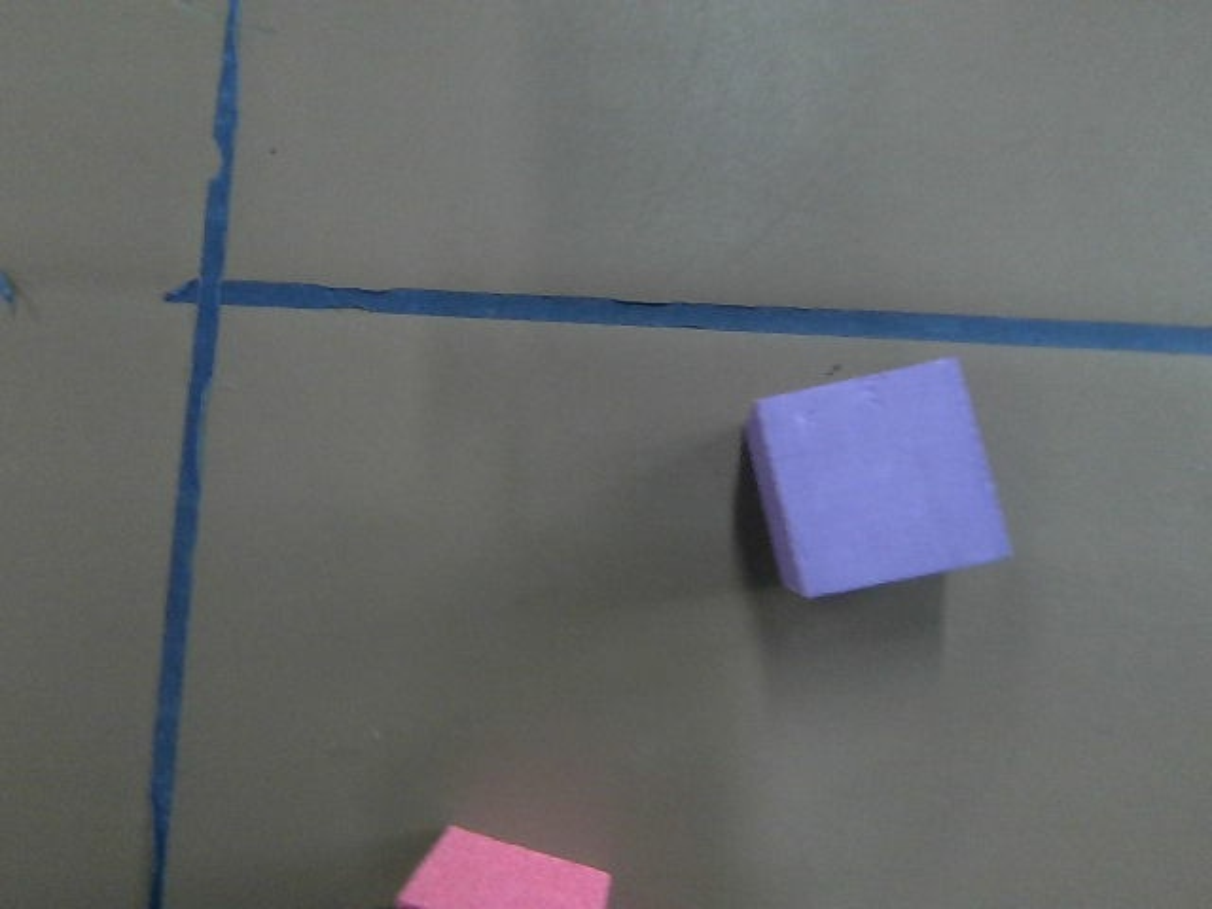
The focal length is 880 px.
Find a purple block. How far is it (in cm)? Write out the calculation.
Position in the image: (877, 487)
Opposite edges: (854, 380), (898, 578)
Size in the image = sqrt((898 - 854)**2 + (578 - 380)**2) = 203 px
Actual size ~ 5.9 cm
Depth = focal length * actual size / size in the image = 880 * 5.9 / 203 = 25.6 cm
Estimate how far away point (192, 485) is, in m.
0.338
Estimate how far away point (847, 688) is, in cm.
30.9
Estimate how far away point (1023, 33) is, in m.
0.320
